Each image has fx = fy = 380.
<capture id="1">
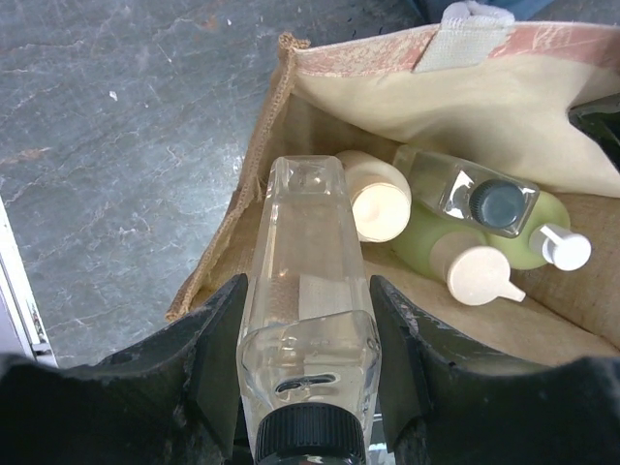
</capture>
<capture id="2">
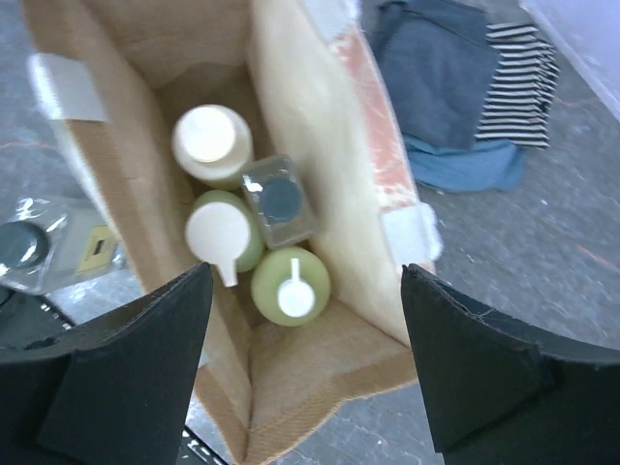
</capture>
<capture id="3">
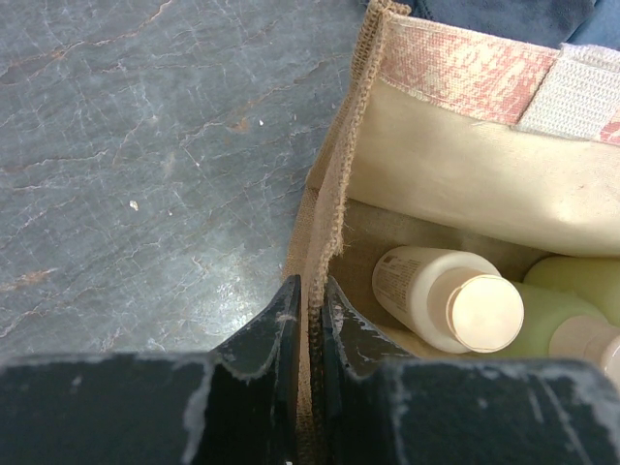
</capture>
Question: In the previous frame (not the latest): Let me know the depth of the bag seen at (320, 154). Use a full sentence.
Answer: The bag seen at (320, 154) has a depth from the camera of 34.2 centimetres.

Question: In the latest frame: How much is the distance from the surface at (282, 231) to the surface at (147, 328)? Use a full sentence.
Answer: A straight line from the surface at (282, 231) to the surface at (147, 328) would be 15.8 centimetres long.

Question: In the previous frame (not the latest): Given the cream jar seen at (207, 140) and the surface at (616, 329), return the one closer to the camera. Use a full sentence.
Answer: Of the two, the cream jar seen at (207, 140) and the surface at (616, 329), the one nearest the camera is the cream jar seen at (207, 140).

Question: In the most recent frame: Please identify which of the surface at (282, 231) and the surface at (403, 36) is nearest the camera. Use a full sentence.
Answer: Between the surface at (282, 231) and the surface at (403, 36), the one that comes first in depth is the surface at (403, 36).

